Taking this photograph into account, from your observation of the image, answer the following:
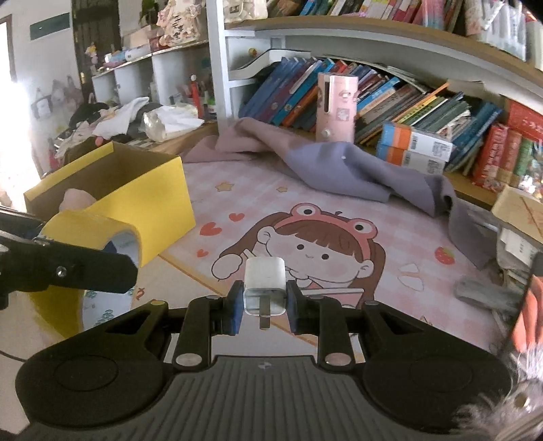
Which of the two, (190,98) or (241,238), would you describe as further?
(190,98)

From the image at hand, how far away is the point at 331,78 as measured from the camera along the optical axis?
16.07 inches

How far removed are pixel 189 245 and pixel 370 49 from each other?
65.5cm

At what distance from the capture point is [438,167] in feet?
1.315

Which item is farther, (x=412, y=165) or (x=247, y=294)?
(x=412, y=165)

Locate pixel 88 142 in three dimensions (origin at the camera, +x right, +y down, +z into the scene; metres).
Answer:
(-0.646, -0.310, 0.737)

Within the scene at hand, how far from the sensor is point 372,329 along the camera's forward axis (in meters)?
0.069

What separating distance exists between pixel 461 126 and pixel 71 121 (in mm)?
1430

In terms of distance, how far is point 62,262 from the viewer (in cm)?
7.1

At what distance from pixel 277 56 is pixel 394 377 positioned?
660mm

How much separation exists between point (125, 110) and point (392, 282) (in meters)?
0.897

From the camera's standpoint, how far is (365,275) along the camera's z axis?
0.979 ft

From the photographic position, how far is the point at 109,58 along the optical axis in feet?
3.040

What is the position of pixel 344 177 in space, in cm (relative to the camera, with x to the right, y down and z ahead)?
(14.3, -8.4, 42.2)

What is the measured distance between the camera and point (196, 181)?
50.5 cm

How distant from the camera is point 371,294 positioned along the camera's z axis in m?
0.276

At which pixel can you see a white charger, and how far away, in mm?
[264, 289], 119 mm
